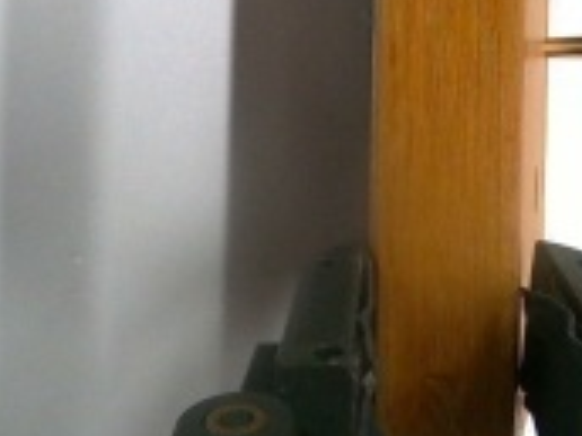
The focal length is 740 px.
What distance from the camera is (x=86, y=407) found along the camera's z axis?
0.127m

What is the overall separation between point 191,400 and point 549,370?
0.075m

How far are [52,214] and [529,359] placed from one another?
0.079 metres

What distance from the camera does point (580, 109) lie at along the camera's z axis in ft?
0.849

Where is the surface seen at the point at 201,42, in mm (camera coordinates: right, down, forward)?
(-16, -33, 145)

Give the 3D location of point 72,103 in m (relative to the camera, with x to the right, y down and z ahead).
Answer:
(-0.035, -0.019, 0.127)

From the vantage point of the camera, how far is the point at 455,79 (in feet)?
0.314

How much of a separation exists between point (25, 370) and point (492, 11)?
0.291 feet

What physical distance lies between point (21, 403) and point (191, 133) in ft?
0.185

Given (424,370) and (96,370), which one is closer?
(424,370)

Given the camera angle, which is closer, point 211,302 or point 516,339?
point 516,339

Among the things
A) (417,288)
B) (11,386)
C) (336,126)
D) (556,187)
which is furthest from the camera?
(556,187)

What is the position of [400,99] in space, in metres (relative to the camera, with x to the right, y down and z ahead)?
(0.015, -0.015, 0.097)

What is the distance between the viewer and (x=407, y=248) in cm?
9.8

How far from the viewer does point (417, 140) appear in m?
0.097

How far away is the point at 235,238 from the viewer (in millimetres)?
150

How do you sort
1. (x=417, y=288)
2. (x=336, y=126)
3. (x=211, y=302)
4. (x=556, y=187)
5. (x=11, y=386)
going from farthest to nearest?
(x=556, y=187)
(x=336, y=126)
(x=211, y=302)
(x=11, y=386)
(x=417, y=288)

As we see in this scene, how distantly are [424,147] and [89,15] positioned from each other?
65 millimetres

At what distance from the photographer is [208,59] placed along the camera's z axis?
146 millimetres

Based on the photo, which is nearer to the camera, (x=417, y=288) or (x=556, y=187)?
(x=417, y=288)

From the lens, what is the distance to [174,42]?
14.1 centimetres

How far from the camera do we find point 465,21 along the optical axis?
9.5cm

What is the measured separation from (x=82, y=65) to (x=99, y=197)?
0.86 inches
